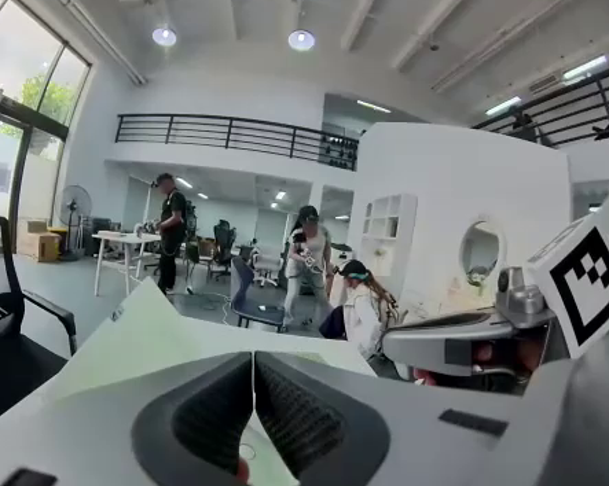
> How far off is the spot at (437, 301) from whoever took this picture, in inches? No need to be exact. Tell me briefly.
In camera coordinates, the spot at (437, 301) has a depth of 87 in.
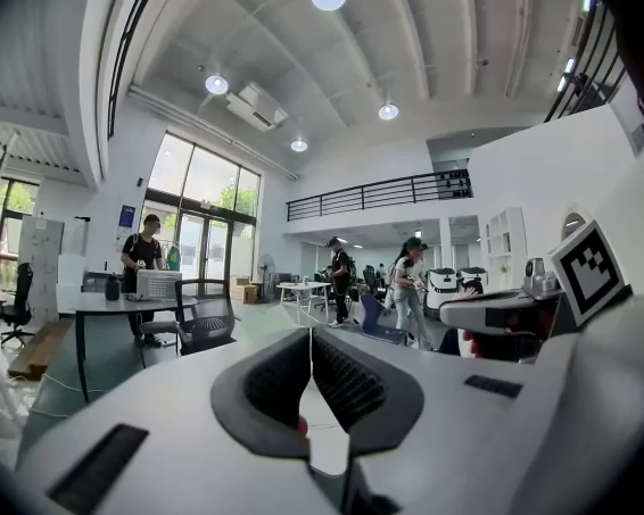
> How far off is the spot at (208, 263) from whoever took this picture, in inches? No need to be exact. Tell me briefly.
In camera coordinates, the spot at (208, 263) has a depth of 184 in.
